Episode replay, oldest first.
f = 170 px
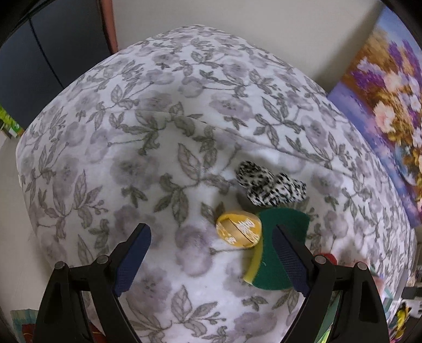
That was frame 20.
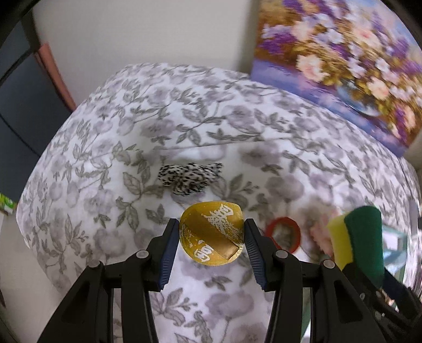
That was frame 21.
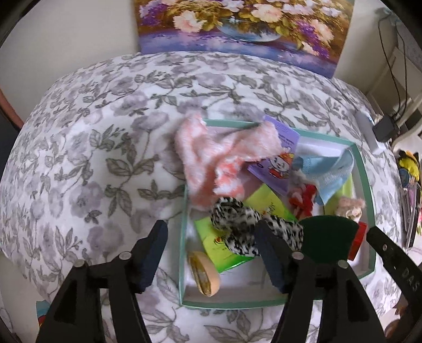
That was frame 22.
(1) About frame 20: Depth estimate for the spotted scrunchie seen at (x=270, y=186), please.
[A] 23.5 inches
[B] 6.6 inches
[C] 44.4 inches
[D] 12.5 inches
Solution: B
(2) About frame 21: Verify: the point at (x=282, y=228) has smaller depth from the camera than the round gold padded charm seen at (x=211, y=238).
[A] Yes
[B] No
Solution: B
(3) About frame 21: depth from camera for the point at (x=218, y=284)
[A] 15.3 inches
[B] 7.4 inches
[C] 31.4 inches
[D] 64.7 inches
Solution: B
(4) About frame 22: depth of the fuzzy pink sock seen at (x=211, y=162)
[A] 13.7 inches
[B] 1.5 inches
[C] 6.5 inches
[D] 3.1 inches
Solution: C
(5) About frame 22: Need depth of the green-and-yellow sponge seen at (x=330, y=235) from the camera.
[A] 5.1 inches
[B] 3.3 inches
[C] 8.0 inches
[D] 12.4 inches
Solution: A
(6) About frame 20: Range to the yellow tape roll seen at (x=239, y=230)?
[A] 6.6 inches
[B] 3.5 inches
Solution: A
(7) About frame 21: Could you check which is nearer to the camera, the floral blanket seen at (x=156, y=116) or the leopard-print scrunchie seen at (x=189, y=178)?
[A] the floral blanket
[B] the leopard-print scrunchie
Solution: B
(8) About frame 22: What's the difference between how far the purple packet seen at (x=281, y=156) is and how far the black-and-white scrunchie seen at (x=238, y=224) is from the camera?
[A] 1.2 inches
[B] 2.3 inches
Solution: B
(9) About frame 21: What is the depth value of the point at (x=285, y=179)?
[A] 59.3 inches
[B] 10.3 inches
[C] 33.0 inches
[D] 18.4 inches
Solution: B
